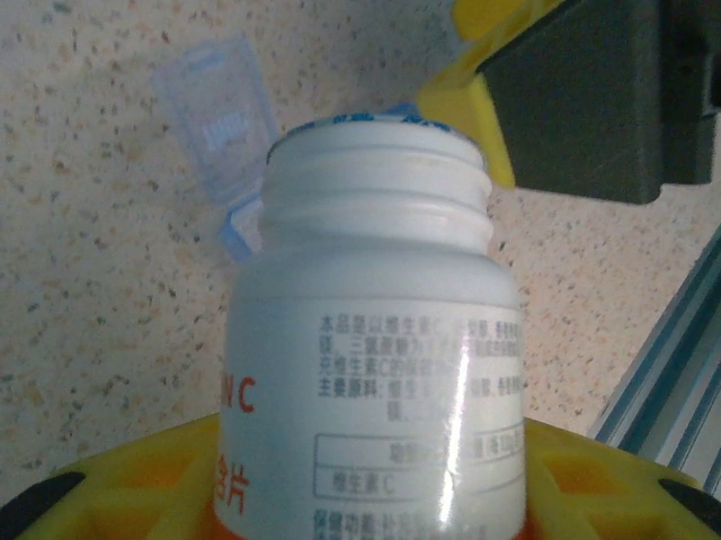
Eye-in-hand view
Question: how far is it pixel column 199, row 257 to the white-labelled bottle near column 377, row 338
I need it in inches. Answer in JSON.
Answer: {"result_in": 4.2}

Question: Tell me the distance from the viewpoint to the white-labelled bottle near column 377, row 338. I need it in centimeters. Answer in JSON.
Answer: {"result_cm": 5.0}

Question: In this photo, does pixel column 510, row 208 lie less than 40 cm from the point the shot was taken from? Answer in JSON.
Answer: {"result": true}

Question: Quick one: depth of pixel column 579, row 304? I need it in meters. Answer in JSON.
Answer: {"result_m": 0.217}

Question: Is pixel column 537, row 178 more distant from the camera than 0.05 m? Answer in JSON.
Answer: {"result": true}

